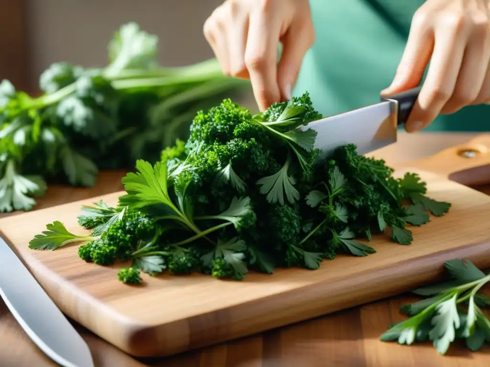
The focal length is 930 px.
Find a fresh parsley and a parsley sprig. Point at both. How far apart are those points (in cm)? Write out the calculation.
Fresh parsley: pixel (55, 237), depth ≈ 66.2 cm
Parsley sprig: pixel (175, 204), depth ≈ 65.3 cm
Offset in the image plane ≈ 8.9 cm
Depth offset = 66.2 - 65.3 = 0.9 cm
Straight-line distance = √(offset in the image plane² + depth offset²) = √(8.9² + 0.9²) = 8.9 cm
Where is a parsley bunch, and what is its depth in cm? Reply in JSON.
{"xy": [250, 201], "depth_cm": 63.1}
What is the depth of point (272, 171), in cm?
65.4
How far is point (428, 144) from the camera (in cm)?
92.1
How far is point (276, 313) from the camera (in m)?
0.60
